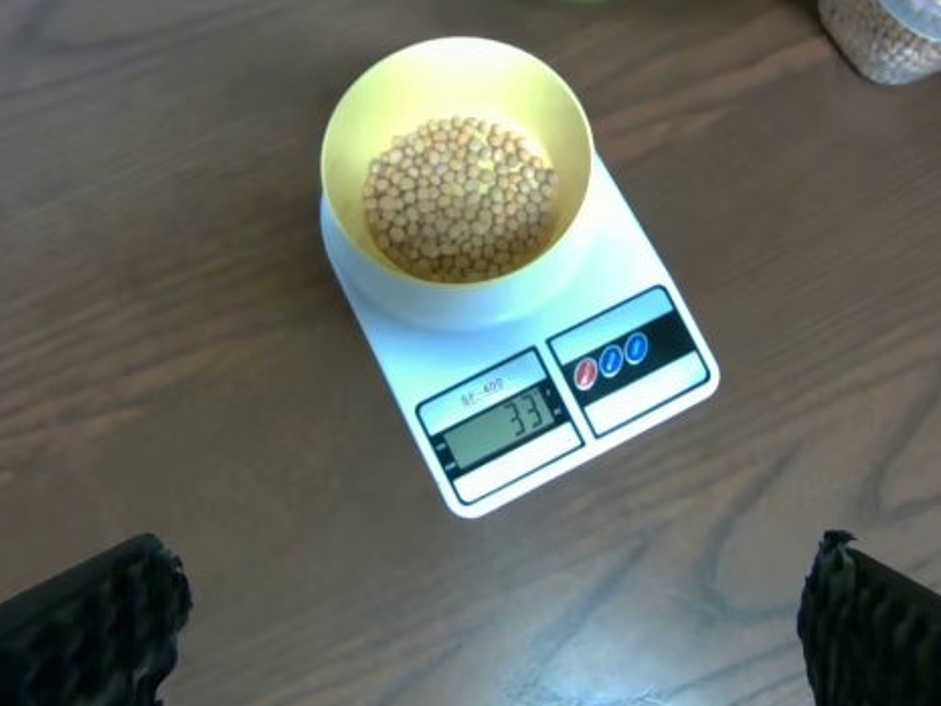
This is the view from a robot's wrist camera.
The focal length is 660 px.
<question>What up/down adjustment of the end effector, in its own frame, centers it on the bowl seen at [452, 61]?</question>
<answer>up by 6.0 centimeters</answer>
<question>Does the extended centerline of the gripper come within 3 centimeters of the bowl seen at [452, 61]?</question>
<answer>no</answer>
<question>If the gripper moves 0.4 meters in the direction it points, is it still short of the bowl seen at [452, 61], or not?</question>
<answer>no</answer>
